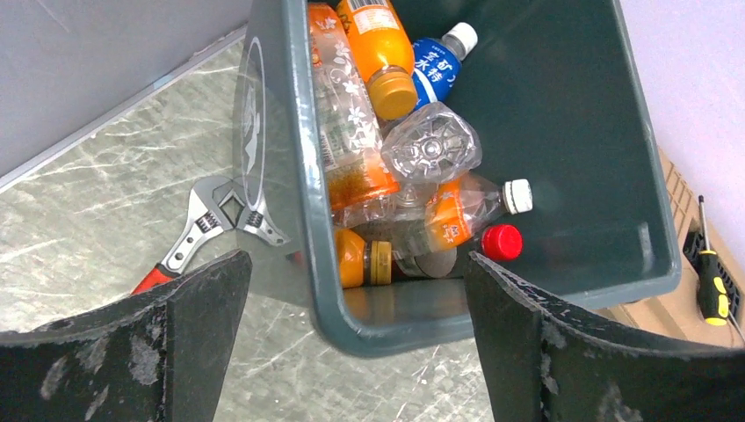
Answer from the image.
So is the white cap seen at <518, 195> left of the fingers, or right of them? right
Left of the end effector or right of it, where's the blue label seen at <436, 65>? right
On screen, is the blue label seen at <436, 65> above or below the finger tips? above
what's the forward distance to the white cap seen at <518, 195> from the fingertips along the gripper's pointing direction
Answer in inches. about 6 in
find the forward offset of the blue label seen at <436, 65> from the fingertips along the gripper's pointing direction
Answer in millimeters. about 265 mm
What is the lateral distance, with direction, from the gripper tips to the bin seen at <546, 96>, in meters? right: 0.16 m
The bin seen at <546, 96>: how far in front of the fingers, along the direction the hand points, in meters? about 0.22 m
